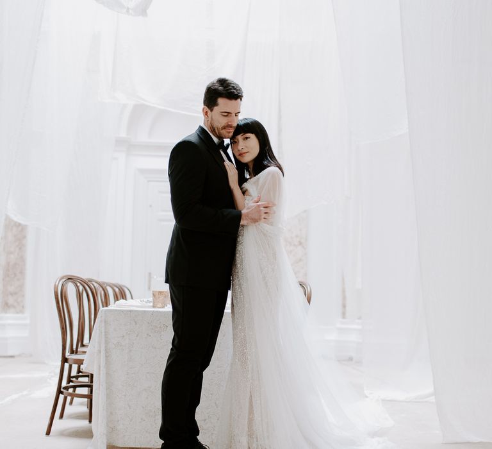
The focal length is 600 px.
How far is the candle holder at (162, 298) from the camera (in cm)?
313.1
